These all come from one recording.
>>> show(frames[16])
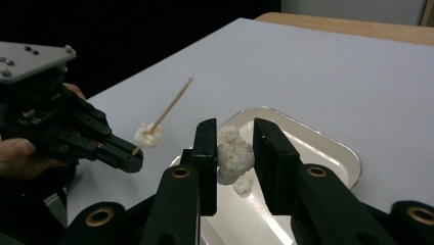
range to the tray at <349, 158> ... 19.9 centimetres
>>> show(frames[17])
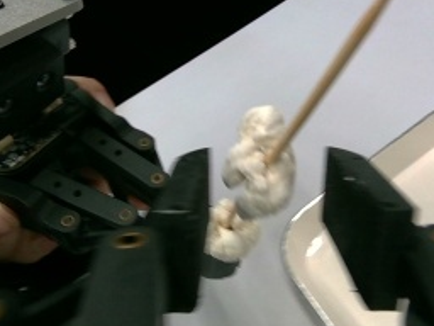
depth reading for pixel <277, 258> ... 21.2 centimetres
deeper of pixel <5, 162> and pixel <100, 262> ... Pixel <5, 162>
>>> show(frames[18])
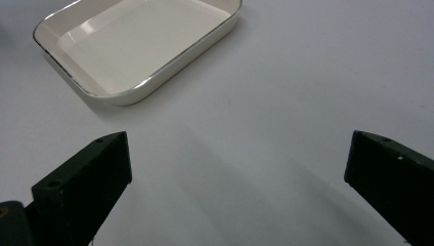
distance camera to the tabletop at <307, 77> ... 15.6 centimetres
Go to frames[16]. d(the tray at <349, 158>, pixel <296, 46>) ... 26.9 centimetres
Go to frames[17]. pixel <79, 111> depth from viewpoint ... 17.6 centimetres
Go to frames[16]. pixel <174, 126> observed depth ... 33.5 centimetres
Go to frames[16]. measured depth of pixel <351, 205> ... 5.3 centimetres
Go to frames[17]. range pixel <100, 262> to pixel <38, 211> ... 10.1 centimetres
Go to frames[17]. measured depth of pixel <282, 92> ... 33.5 centimetres
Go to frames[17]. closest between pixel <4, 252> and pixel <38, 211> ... Pixel <38, 211>
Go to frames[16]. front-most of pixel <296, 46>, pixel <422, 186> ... Pixel <422, 186>
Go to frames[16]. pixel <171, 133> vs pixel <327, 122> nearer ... Pixel <327, 122>
